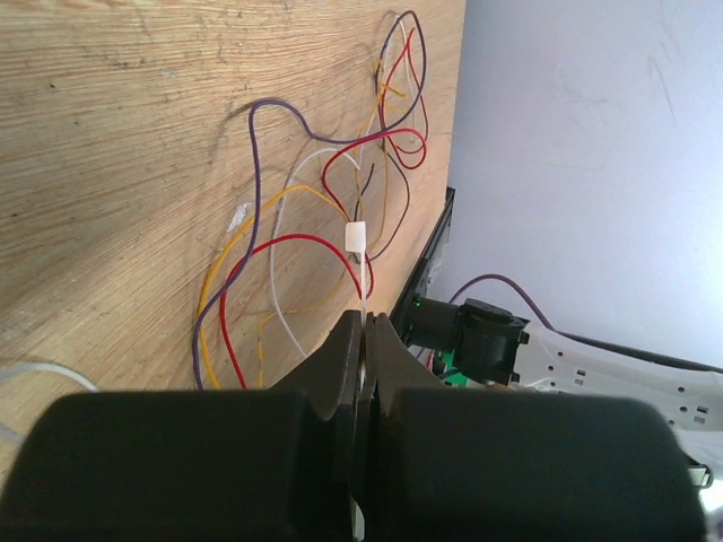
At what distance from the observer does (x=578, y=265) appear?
0.777 meters

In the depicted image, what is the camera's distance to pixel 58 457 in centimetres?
3.2

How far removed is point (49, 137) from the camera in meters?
0.109

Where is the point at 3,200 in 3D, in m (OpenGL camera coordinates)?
(-0.084, 0.017, -0.102)

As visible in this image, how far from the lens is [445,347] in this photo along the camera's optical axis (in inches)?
21.55

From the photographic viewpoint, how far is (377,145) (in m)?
0.350

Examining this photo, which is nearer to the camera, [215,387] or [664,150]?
[215,387]

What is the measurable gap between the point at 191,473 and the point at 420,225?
1.824 feet

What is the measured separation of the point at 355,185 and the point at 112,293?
20.8cm

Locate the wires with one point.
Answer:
(384, 133)

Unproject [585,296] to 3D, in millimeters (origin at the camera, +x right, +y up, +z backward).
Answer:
(408, -44, -801)

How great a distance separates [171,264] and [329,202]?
0.446 ft

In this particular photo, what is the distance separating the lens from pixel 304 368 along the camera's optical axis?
9.3cm

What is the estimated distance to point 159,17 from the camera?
0.133m

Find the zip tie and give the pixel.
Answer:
(355, 239)

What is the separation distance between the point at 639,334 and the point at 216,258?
850mm

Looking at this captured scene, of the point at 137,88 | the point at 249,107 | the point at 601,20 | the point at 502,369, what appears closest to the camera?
the point at 137,88

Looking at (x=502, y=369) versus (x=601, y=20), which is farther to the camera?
(x=601, y=20)

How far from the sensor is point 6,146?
0.101 m
